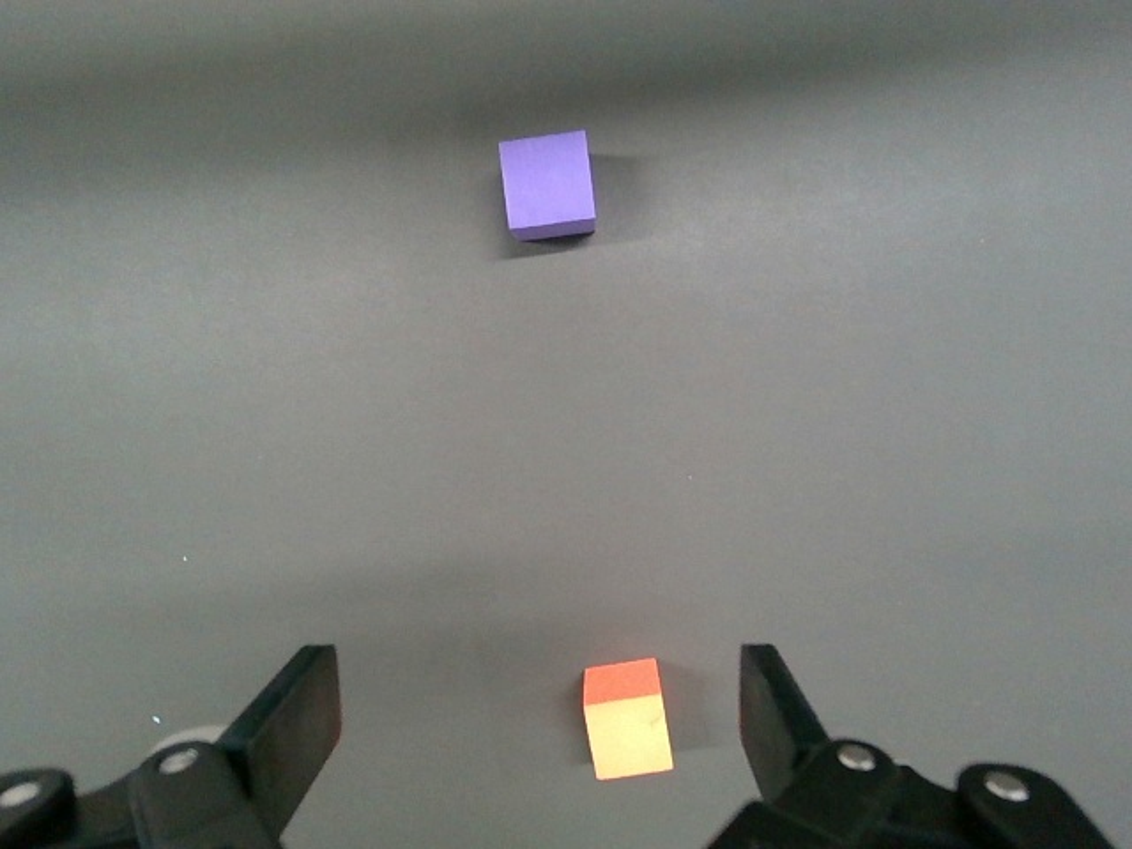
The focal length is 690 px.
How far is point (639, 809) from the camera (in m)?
0.596
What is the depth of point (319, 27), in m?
0.525
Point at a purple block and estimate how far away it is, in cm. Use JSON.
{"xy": [549, 184], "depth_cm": 47.7}
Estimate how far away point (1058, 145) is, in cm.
51.4
